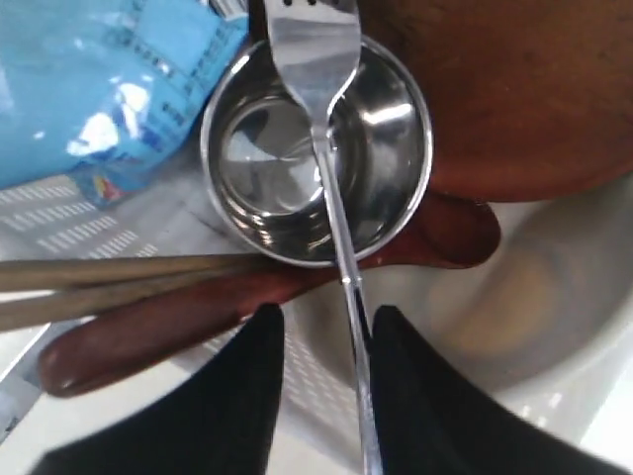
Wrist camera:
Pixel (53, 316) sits 10.5 centimetres from the camera.
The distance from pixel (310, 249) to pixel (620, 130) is 10.9 centimetres.
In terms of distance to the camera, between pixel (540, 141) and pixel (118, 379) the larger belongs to pixel (540, 141).
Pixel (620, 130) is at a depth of 16.1 centimetres.
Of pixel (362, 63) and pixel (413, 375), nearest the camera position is pixel (413, 375).
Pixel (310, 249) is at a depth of 14.5 centimetres.
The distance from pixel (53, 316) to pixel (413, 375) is 7.6 centimetres.
